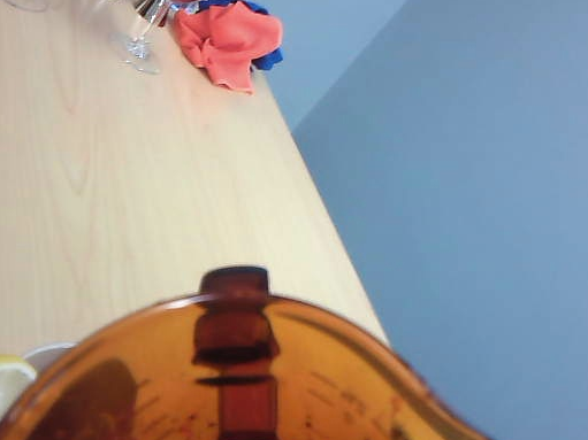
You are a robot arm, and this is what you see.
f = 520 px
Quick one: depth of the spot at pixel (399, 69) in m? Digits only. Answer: 2.20
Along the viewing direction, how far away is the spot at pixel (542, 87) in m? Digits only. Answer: 1.74
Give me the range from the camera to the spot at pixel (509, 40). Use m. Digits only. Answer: 1.88
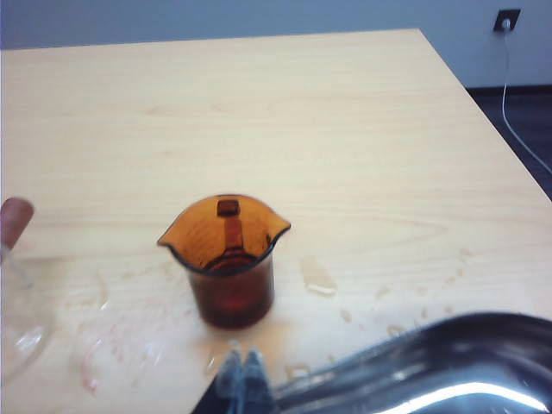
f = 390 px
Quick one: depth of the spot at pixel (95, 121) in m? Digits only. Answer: 0.41
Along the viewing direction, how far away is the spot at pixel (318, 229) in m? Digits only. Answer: 0.29
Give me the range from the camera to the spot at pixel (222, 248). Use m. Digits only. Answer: 0.25
